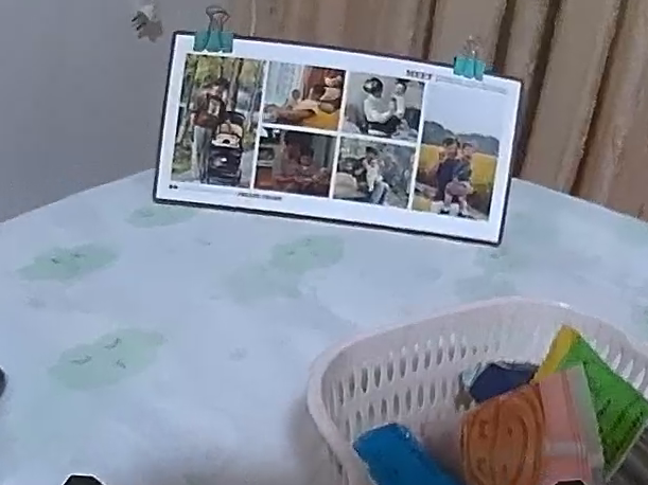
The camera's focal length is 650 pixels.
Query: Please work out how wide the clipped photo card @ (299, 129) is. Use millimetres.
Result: 141
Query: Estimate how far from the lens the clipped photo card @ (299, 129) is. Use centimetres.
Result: 51
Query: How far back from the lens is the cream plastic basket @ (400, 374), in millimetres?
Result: 259
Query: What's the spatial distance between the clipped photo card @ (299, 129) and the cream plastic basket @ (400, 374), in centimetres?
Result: 31
